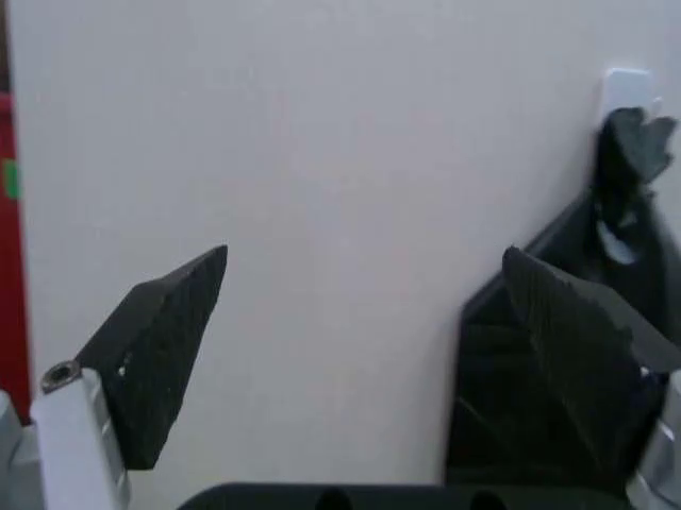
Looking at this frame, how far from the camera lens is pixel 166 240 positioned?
34.3 centimetres

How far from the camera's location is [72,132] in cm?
32.5

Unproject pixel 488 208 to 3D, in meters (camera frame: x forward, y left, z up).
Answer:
(0.357, -0.157, 0.037)

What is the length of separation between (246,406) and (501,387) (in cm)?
27.3

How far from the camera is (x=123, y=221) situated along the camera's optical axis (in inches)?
13.31

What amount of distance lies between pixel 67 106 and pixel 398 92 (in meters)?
0.32

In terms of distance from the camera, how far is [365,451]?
382 millimetres

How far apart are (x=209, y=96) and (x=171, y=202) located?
0.283 feet

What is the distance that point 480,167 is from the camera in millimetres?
351

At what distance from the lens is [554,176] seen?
357 millimetres

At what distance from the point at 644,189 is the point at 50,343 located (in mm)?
610

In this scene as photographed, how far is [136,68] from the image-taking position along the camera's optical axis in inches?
12.63

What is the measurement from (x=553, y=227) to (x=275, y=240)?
0.28 metres

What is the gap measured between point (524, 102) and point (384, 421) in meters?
0.29

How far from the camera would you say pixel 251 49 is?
1.064 feet

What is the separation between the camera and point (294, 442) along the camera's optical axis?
1.233 feet

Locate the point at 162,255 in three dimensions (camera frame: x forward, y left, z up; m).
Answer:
(0.345, 0.177, 0.001)

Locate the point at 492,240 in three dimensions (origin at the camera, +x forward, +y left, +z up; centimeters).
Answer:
(36.2, -16.2, 1.3)
